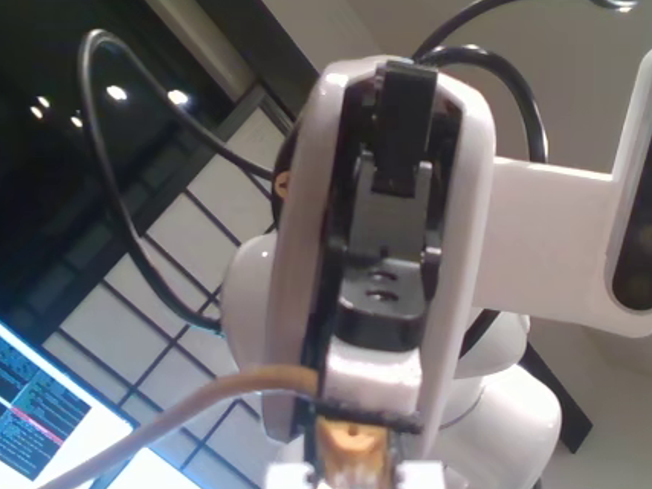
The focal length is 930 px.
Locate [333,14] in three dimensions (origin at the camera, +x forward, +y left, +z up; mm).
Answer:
(2871, -24, 700)

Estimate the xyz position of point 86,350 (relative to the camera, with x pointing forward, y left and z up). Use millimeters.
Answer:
(2524, 638, -284)

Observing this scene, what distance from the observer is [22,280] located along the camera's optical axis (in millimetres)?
2775

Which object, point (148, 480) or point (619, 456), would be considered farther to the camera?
point (619, 456)

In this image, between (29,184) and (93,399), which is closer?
(93,399)

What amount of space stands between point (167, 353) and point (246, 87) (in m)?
0.944

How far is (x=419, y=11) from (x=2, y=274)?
55.38 inches

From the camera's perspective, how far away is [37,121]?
111.58 inches

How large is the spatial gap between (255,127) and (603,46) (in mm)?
1277

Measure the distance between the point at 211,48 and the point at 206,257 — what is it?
666 millimetres

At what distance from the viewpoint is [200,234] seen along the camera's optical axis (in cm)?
305.8

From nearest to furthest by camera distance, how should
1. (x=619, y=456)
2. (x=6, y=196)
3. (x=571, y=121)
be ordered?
(x=571, y=121)
(x=6, y=196)
(x=619, y=456)

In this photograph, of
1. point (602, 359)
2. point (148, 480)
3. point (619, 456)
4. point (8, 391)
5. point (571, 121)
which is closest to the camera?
point (8, 391)

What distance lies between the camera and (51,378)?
83.22 inches

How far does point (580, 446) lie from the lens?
3.218 metres

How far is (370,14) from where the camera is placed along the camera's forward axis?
2807mm

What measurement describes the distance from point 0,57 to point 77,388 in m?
1.134

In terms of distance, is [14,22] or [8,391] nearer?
[8,391]

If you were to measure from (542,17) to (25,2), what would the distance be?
150.6cm

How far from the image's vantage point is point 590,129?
2.502 meters

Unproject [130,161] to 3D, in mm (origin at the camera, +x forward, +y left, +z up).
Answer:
(2951, 606, 258)

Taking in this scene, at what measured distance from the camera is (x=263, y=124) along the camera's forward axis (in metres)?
3.149

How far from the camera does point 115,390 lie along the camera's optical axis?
100.78 inches
